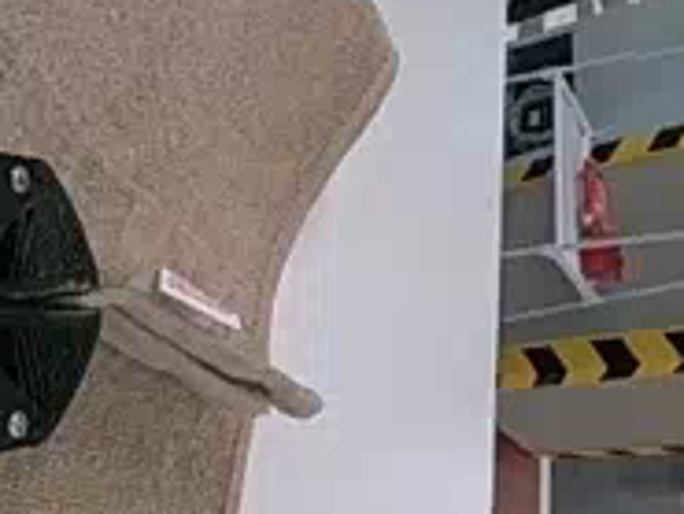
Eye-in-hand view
what depth is the point at (x=412, y=42) at
Answer in cm. Tell me briefly.
48.3 cm, roughly.
If you measured straight from the point at (x=282, y=342) to the point at (x=31, y=57) with a ruler, what would you get? Answer in cm. Tell me briefly.
14.5 cm or so.
Is the towel at pixel (x=127, y=24) nearer to the point the photo was taken from than the point at (x=293, y=231)? Return a boolean.
true
Can you tell if the point at (x=127, y=183) is closer to the camera than the point at (x=282, y=342)? Return a boolean.
true
